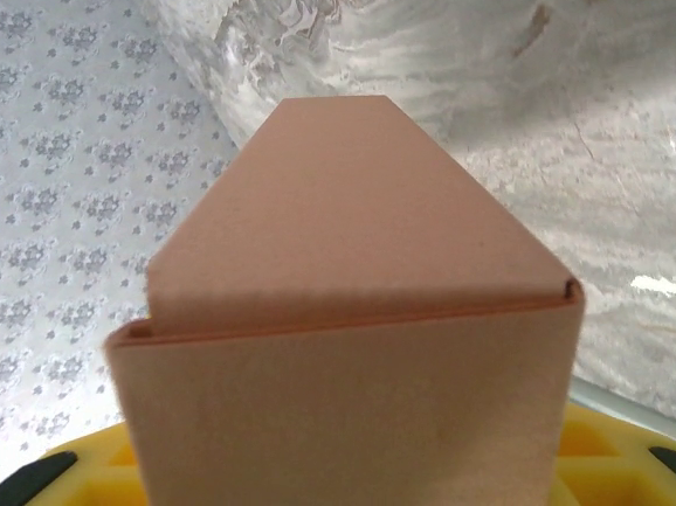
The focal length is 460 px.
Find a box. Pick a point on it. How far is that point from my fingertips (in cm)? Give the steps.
Where the fingertips would meet: at (361, 398), depth ≈ 9.3 cm
Box: at (354, 331), depth ≈ 4.4 cm
Ahead = object depth - fingertip depth = 4.4 - 9.3 = -4.9 cm
Right of the fingertips ≈ -0.1 cm
Down from the fingertips ≈ -2.5 cm
Distance = √(ahead² + right² + down²) = √((-4.9)² + (-0.1)² + (-2.5)²) = 5.5 cm
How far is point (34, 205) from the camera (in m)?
0.686
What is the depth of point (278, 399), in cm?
4.6
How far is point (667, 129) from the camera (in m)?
0.129
